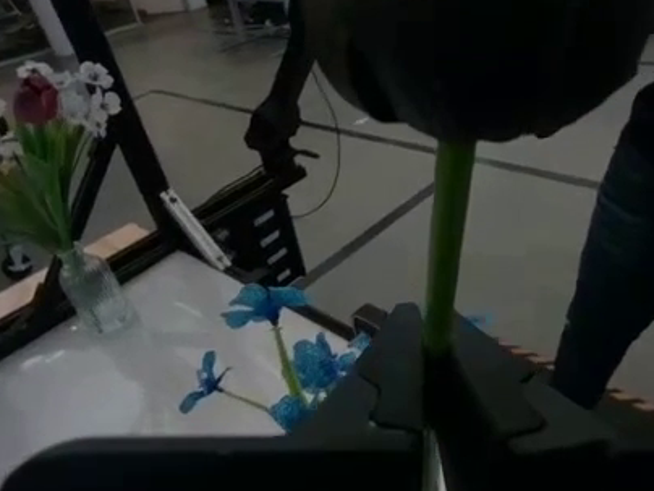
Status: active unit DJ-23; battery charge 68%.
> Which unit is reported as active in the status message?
DJ-23.
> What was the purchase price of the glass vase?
The price of the vase cannot be determined from the photo.
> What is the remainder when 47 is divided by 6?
The remainder when 47 is divided by 6 is 5.
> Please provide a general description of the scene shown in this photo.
The view looks past a dark gripper toward a white tabletop on which there are blue flowers and a glass vase of mixed flowers. A green stem topped by a large dark shape rises between the jaws. Beyond the table is a grey floor marked with dark lines, and part of a person's leg is visible on the right.
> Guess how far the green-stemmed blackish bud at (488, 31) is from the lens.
58 mm.
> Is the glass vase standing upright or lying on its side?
Standing upright.
